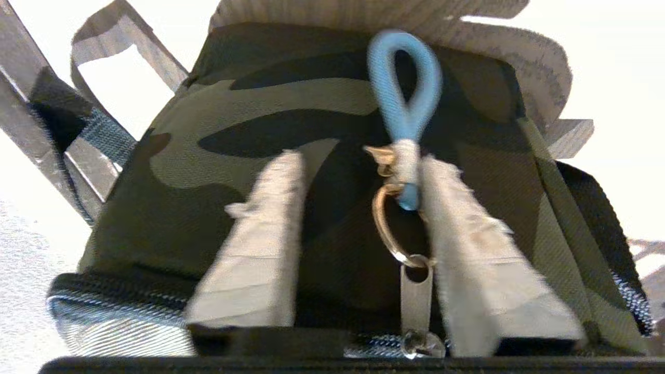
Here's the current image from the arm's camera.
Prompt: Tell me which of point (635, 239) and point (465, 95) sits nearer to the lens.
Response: point (465, 95)

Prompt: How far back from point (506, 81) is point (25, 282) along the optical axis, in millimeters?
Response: 77 millimeters

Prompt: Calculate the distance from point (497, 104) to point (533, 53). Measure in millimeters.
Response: 40 millimeters

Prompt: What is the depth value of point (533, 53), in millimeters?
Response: 192 millimeters

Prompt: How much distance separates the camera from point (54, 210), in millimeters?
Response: 278 millimeters

